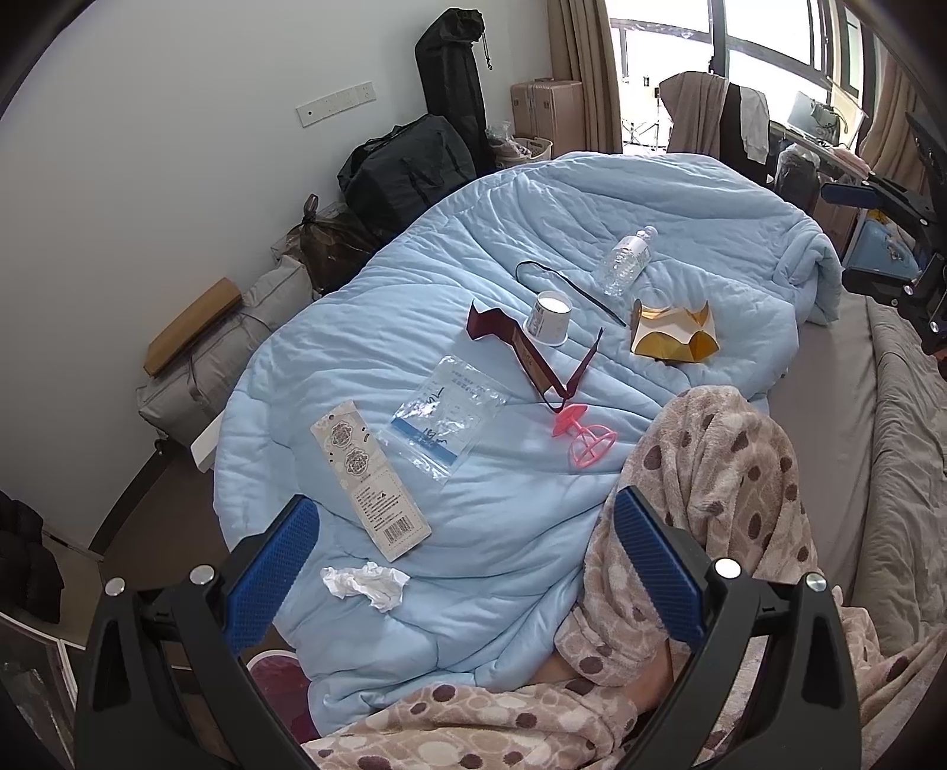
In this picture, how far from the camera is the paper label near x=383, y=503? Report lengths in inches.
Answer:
15.2 inches
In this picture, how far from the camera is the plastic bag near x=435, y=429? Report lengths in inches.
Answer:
16.6 inches
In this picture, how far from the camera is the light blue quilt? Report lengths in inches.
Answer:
13.6 inches
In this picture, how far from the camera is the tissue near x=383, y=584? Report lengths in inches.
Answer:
13.3 inches
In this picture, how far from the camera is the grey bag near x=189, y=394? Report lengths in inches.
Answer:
32.4 inches
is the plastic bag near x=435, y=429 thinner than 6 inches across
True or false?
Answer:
True
